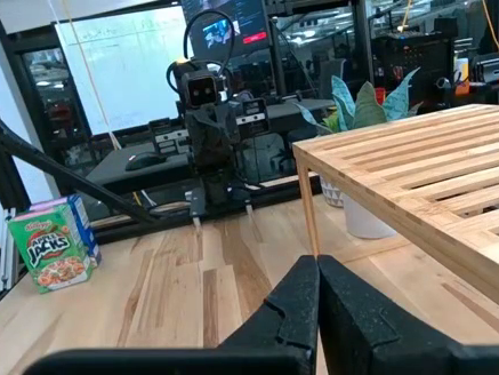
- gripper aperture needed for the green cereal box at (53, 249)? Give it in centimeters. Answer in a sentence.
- The estimated width of the green cereal box at (53, 249) is 8.8 cm.
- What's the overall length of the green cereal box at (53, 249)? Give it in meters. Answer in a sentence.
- The real-world length of the green cereal box at (53, 249) comes to approximately 0.125 m.
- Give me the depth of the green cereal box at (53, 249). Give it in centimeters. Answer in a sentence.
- The range from the camera to the green cereal box at (53, 249) is 57.0 cm.
